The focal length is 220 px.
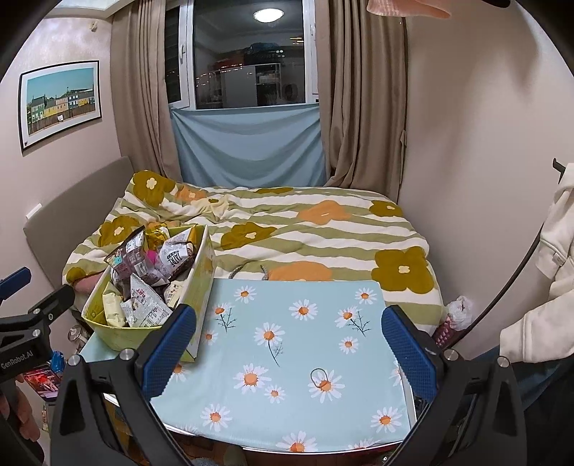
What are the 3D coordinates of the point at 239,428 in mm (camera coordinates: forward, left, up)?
(261, 79, -303)

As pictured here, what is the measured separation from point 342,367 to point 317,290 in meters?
0.206

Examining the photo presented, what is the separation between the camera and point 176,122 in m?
1.399

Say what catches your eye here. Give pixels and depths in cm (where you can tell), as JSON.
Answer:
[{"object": "floor", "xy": [201, 447]}, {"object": "curtained window", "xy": [251, 72]}, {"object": "striped flower quilt", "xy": [305, 233], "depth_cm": 101.2}]

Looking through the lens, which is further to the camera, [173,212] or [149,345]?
[173,212]

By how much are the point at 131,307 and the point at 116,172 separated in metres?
1.517

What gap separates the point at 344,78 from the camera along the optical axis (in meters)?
1.012

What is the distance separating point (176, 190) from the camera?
125.2 centimetres

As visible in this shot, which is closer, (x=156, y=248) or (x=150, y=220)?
(x=156, y=248)

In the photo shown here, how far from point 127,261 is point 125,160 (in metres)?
1.587

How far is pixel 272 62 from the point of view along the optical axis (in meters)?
1.205

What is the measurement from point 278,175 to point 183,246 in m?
1.417

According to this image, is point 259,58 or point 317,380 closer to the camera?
point 317,380

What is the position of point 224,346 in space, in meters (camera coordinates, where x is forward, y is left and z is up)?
(0.399, 0.127, -0.205)

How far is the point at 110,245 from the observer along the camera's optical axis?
0.837 meters

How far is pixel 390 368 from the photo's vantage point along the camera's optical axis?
33.8 centimetres

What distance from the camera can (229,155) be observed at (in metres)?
1.597

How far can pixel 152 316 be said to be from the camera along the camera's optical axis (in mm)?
313
